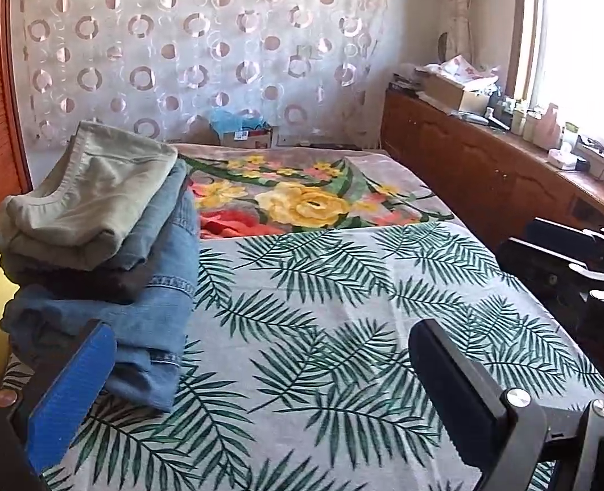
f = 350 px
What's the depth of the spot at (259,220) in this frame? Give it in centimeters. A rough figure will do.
104 centimeters

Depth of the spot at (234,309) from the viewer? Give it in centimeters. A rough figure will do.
36 centimeters

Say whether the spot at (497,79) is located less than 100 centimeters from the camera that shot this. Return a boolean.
False

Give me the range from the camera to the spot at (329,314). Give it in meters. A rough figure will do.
0.37 meters

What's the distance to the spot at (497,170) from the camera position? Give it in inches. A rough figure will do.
57 inches

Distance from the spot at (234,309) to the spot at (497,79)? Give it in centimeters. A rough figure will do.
203 centimeters

